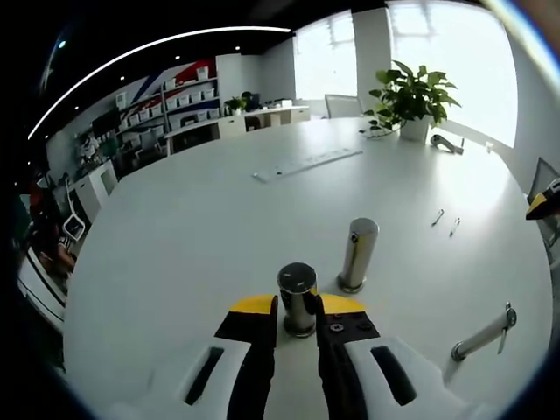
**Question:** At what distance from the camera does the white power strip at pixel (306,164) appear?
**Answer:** About 38.5 centimeters.

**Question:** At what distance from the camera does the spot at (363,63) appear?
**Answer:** About 192.8 centimeters.

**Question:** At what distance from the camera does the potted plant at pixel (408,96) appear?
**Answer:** About 51.9 centimeters.

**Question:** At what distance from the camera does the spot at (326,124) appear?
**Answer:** About 87.0 centimeters.

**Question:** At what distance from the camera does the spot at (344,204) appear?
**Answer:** About 25.4 centimeters.

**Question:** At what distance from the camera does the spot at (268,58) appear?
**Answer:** About 374.1 centimeters.

